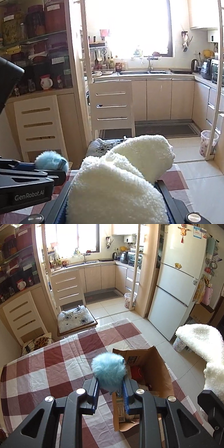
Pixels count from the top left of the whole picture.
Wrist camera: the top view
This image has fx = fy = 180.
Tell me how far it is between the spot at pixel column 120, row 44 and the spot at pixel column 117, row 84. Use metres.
Around 1.529 m.
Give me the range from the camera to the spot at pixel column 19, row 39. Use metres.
Its depth is about 1.146 m.
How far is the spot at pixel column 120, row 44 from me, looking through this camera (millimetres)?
Roughly 2622 mm from the viewpoint.
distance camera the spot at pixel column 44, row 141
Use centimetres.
126.2 cm, roughly.
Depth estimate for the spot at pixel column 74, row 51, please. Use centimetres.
The camera is 117.2 cm from the spot at pixel column 74, row 51.
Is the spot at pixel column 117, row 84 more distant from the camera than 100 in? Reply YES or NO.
NO
